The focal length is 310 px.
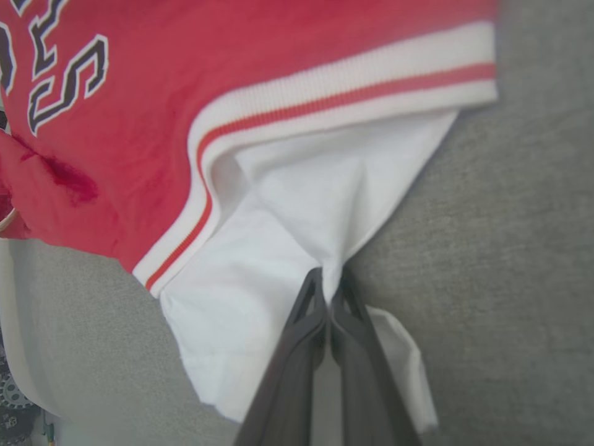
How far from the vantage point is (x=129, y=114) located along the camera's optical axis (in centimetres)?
13.2

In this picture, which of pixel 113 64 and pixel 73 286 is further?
pixel 73 286

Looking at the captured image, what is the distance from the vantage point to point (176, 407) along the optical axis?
14.5 cm

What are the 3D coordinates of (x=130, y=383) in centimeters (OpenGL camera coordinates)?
(-8.7, -8.4, -16.7)

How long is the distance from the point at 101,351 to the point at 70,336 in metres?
0.049

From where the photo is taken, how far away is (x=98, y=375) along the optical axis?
0.192 meters

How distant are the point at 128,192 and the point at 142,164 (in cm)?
1.5

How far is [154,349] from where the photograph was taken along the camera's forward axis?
153mm

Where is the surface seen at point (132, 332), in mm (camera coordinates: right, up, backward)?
(-84, -56, -164)

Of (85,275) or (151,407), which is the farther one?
(85,275)

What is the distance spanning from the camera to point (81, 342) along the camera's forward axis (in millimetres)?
204

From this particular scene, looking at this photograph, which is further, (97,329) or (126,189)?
(97,329)

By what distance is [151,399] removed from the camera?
0.156 metres

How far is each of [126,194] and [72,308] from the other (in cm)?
12.6

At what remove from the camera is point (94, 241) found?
16.3 cm

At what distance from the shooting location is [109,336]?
0.178 meters

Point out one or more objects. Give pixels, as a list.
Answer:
- white sleeve cloth [275,248]
